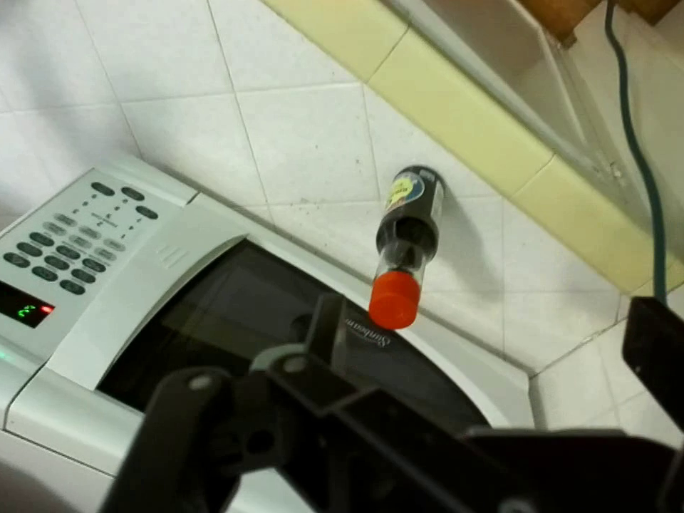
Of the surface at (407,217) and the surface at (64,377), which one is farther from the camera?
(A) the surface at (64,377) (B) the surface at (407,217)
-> B
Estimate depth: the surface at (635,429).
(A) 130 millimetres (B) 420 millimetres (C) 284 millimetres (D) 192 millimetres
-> B
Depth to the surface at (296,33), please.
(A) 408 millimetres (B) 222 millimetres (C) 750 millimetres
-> A
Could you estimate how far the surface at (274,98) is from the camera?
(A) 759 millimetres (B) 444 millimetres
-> B
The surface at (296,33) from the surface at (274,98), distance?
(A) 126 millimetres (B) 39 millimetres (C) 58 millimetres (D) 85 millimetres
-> C
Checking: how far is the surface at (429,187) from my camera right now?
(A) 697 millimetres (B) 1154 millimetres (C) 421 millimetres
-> C
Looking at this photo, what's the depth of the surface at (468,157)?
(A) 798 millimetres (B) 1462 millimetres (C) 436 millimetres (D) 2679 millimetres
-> C
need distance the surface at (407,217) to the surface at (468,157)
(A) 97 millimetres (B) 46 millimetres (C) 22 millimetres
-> A
